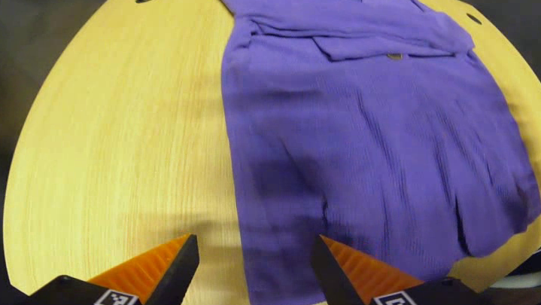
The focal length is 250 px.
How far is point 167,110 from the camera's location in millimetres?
244

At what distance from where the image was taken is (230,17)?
1.072 ft

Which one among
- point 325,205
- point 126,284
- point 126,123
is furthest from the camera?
point 126,123

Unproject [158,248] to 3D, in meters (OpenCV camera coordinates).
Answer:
(-0.065, 0.065, 0.121)

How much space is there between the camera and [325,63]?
0.268m

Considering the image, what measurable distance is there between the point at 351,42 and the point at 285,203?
254 mm

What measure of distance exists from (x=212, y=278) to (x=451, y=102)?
1.160ft

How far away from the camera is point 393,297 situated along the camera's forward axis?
68 millimetres

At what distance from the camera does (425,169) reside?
0.208m

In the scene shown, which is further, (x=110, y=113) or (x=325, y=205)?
(x=110, y=113)

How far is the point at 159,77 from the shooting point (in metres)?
0.267

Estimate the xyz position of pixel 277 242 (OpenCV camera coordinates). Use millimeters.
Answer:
(6, 81, 181)

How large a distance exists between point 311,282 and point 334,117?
0.172m

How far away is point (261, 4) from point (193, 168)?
1.052 ft

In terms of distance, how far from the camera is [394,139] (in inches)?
8.74

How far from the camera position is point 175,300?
0.092 metres

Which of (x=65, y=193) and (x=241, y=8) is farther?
(x=241, y=8)
